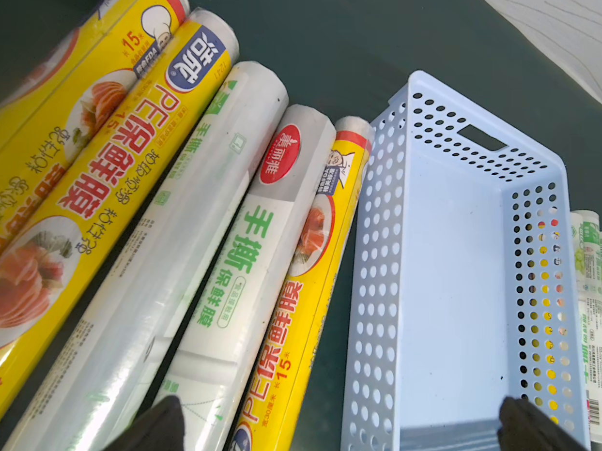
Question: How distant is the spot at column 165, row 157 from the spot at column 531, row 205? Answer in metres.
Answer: Approximately 0.41 m

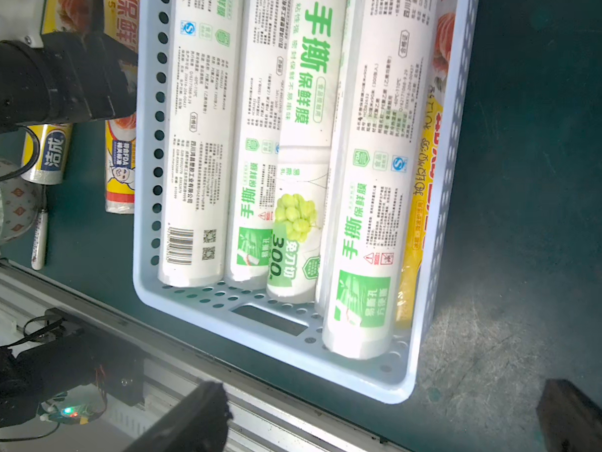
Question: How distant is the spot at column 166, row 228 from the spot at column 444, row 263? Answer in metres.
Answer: Approximately 0.22 m

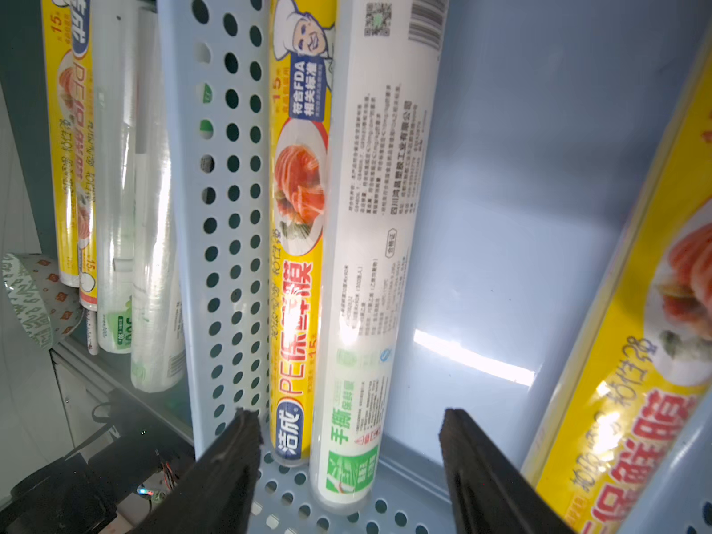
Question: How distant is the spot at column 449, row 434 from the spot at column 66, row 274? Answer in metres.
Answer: Approximately 0.42 m

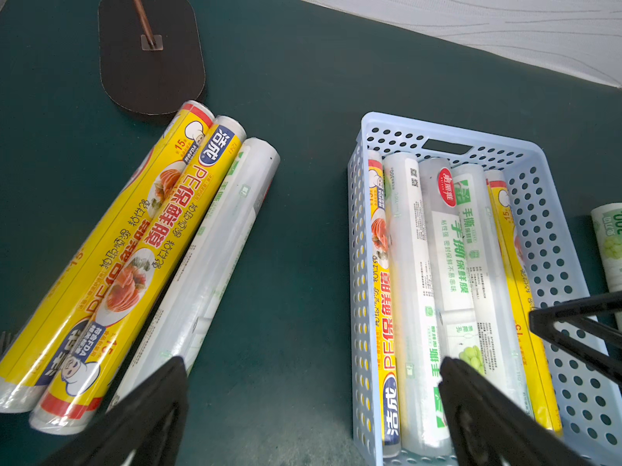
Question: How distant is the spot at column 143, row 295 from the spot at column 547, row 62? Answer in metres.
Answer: Approximately 0.82 m

